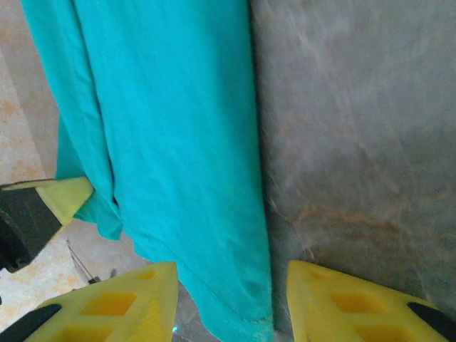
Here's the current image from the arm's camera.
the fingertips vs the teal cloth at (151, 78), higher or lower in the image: lower
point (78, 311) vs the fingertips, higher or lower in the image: lower
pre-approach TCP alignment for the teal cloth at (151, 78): left: 0.032 meters and up: 0.056 meters
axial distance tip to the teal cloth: 0.048 meters
